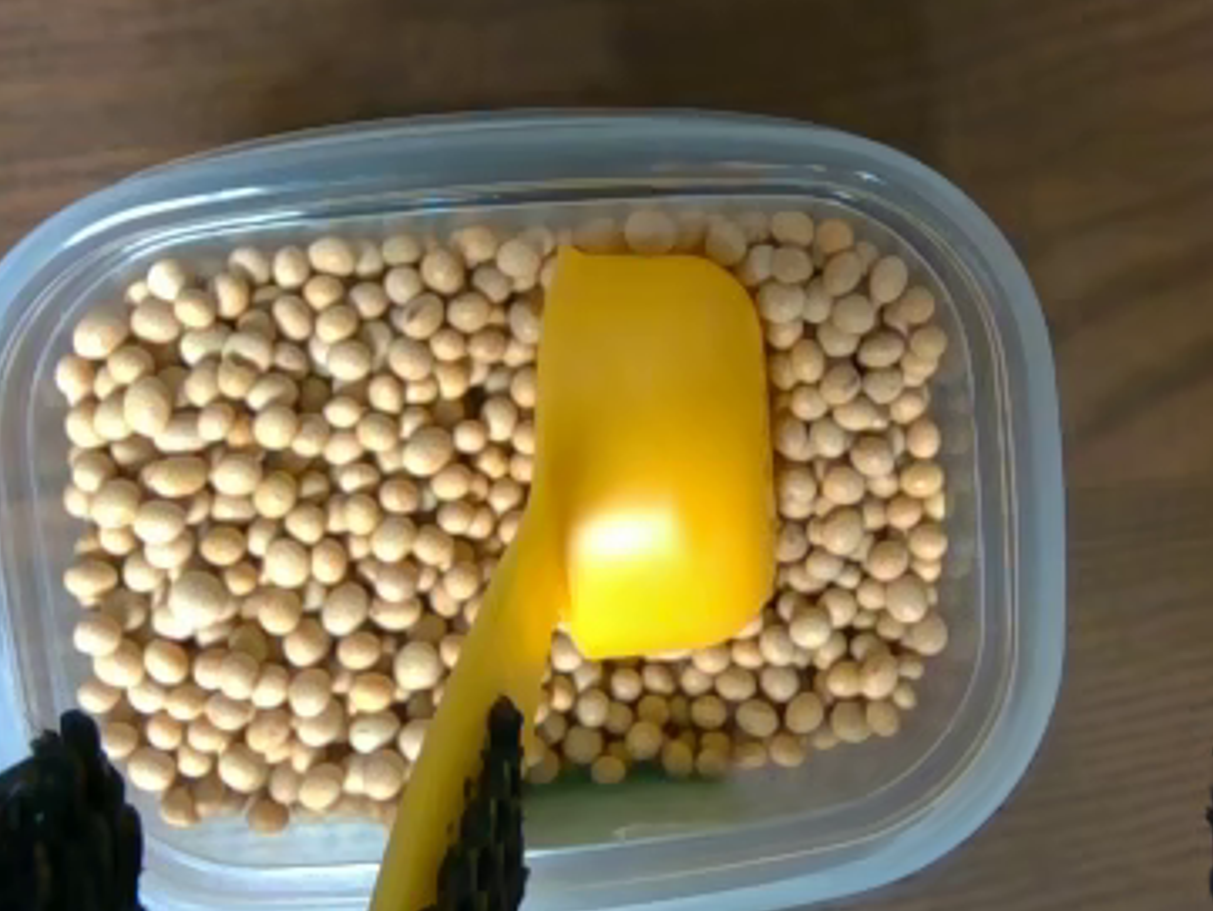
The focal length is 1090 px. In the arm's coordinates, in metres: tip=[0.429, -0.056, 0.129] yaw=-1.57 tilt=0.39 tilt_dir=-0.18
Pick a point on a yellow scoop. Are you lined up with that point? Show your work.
Yellow scoop: pixel (640, 552)
Where the gripper would land: (611, 638)
Gap right in the picture ≈ 0.004 m
Gap up in the picture ≈ 0.013 m
Picture right, in the arm's axes = (cos(yaw), sin(yaw)) = (cos(-1.57), sin(-1.57)) = (0.001, -1.000)
Picture up, in the arm's axes = (-sin(yaw), cos(yaw)) = (1.000, 0.001)
Move = gap right * picture right + gap up * picture up = 0.004 * (0.001, -1.000) + 0.013 * (1.000, 0.001) = (0.013, -0.004) m
Goal = tip + move = (0.429, -0.056) + (0.013, -0.004) = (0.442, -0.060) m
Distance to move = sqrt(0.013^2 + (-0.004)^2) = 0.014 m
Lined up (within 0.02 m)? 0.014 < 0.02, so yes
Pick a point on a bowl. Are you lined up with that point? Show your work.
Bowl: pixel (663, 855)
Where the gripper would land: (611, 638)
Gap right in the picture ≈ 0.009 m
Gap up in the picture ≈ -0.036 m
Picture right, in the arm's axes = (cos(yaw), sin(yaw)) = (cos(-1.57), sin(-1.57)) = (0.001, -1.000)
Picture up, in the arm's axes = (-sin(yaw), cos(yaw)) = (1.000, 0.001)
Move = gap right * picture right + gap up * picture up = 0.009 * (0.001, -1.000) + (-0.036) * (1.000, 0.001) = (-0.036, -0.009) m
Goal = tip + move = (0.429, -0.056) + (-0.036, -0.009) = (0.393, -0.065) m
Distance to move = sqrt((-0.036)^2 + (-0.009)^2) = 0.037 m
Lined up (within 0.02 m)? 0.037 >= 0.02, so no
